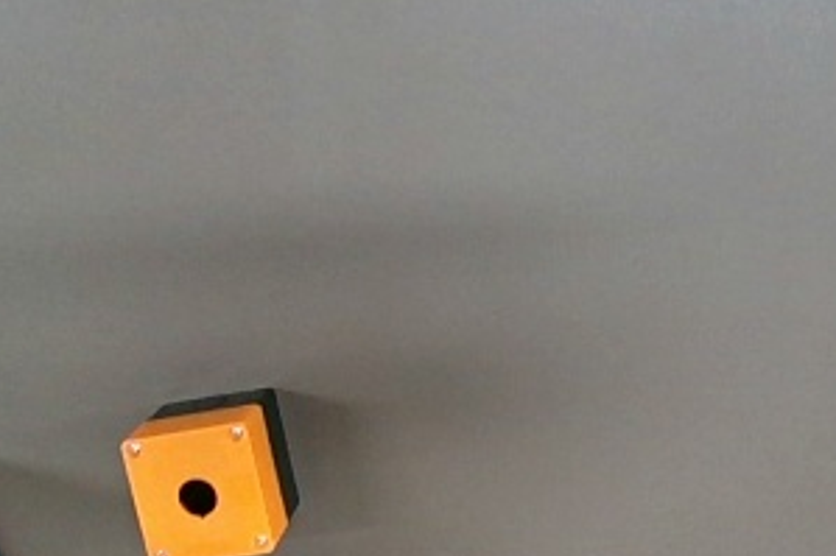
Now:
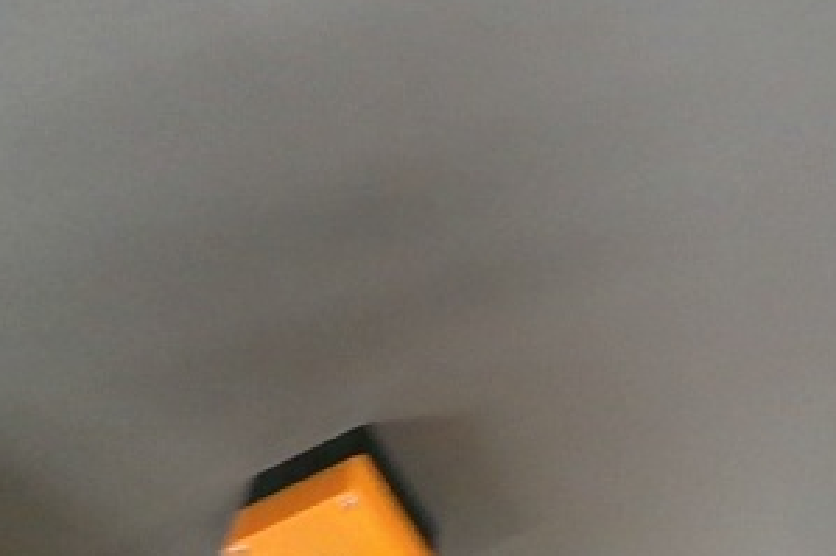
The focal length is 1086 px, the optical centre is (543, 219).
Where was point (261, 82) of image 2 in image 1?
[284, 82]
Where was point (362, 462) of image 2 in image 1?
[257, 410]
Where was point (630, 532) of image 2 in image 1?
[461, 555]
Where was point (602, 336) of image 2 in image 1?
[487, 373]
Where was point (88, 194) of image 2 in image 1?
[118, 127]
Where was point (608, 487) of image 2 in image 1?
[454, 508]
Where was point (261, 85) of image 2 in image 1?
[283, 84]
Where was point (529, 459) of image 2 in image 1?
[396, 462]
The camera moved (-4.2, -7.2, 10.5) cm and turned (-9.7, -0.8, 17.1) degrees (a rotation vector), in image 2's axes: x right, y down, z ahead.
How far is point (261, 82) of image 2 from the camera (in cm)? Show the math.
In image 1: (284, 82)
Lens distortion: small
With the camera's turn undone = (284, 82) rotated by (9.7, 0.8, -17.1) degrees = (235, -23)
Disparity in y = -23 − 82 = -105 px
Pixels from centre = -23 − 219 = -242 px
Depth = (focal length × move down − pixels from centre × move ahead) / disparity = (1086 × (-7.2) − (-242) × 10.5) / (-105) = (-7819.2 − (-2541)) / (-105) = -5278.2 / (-105) = 50.3 cm
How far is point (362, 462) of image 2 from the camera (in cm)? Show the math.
In image 1: (257, 410)
Lens distortion: small
With the camera's turn undone = (257, 410) rotated by (9.7, 0.8, -17.1) degrees = (319, 298)
Disparity in y = 298 − 462 = -164 px
Pixels from centre = 298 − 219 = 79 px
Depth = (focal length × move down − pixels from centre × move ahead) / disparity = (1086 × (-7.2) − 79 × 10.5) / (-164) = (-7819.2 − 829.5) / (-164) = -8648.7 / (-164) = 52.7 cm
